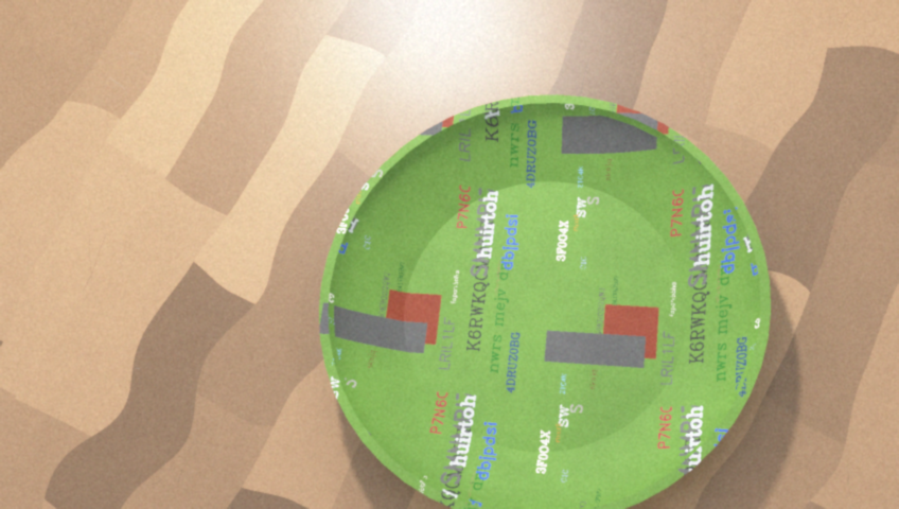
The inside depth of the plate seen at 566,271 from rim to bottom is 0.024m.
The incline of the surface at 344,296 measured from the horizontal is 41°.
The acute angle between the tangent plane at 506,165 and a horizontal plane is 29°.
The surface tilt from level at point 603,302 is 0°.
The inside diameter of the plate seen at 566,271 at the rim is 0.208m.
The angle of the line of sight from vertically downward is 23°.
